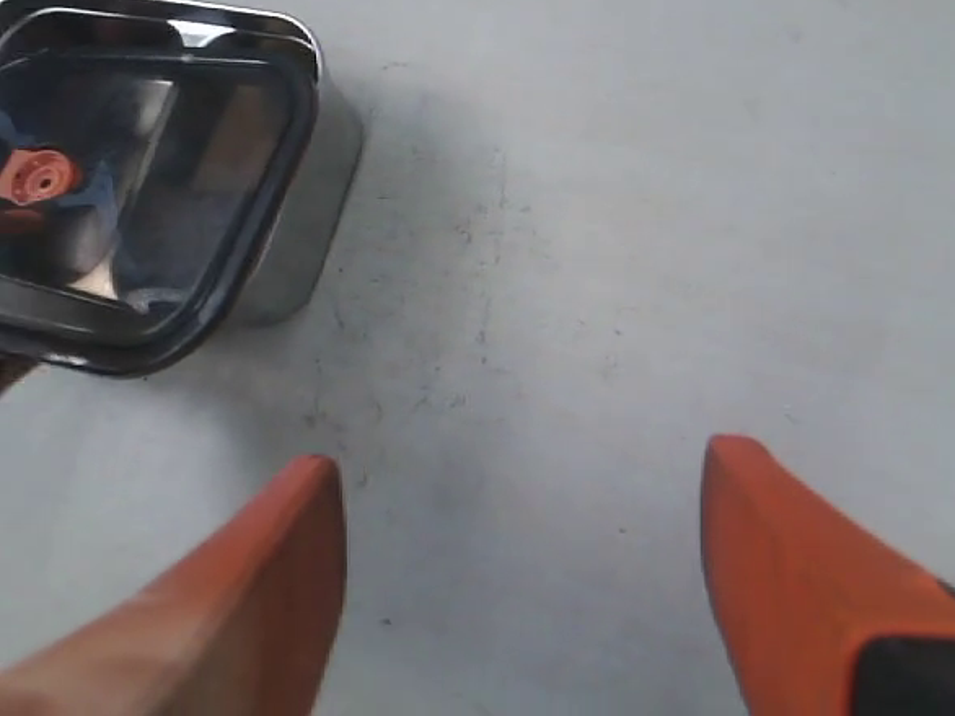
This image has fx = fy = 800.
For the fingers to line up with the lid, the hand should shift 16 centimetres left.
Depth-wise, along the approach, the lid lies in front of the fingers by 24 centimetres.
